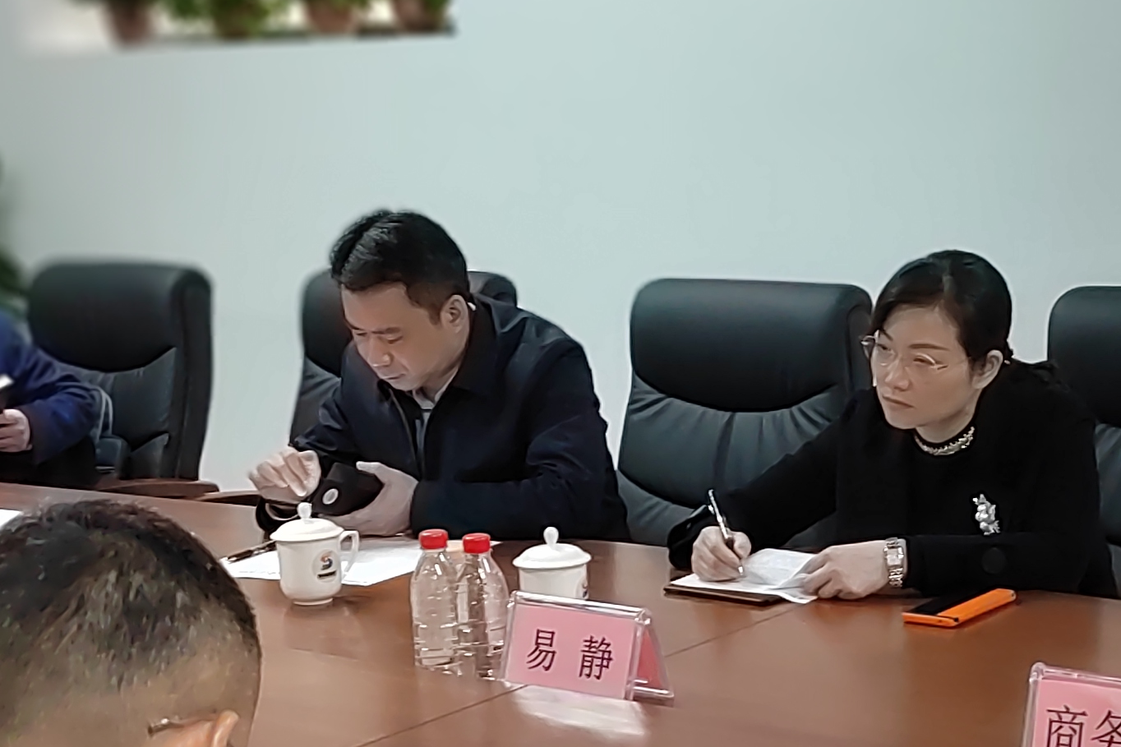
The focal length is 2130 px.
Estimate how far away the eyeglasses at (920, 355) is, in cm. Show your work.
Opposite edges: (864, 347), (961, 367)
Physical size ≈ 13.8 cm
Size in the image = sqrt((961 - 864)^2 + (367 - 347)^2) = 99 px
Depth = focal length * physical size / size in the image = 2130 * 13.8 / 99 = 296.9 cm
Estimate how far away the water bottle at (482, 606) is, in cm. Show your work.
Opposite edges: (482, 532), (494, 680)
Physical size ≈ 17.6 cm
Size in the image = sqrt((494 - 482)^2 + (680 - 532)^2) = 148 px
Depth = focal length * physical size / size in the image = 2130 * 17.6 / 148 = 253.3 cm
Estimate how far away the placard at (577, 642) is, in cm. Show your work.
Opposite edges: (503, 678), (672, 694)
Physical size ≈ 21.3 cm
Size in the image = sqrt((672 - 503)^2 + (694 - 678)^2) = 170 px
Depth = focal length * physical size / size in the image = 2130 * 21.3 / 170 = 266.9 cm
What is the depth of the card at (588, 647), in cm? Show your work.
Opposite edges: (503, 676), (673, 695)
Physical size ≈ 21.4 cm
Size in the image = sqrt((673 - 503)^2 + (695 - 676)^2) = 171 px
Depth = focal length * physical size / size in the image = 2130 * 21.4 / 171 = 266.6 cm
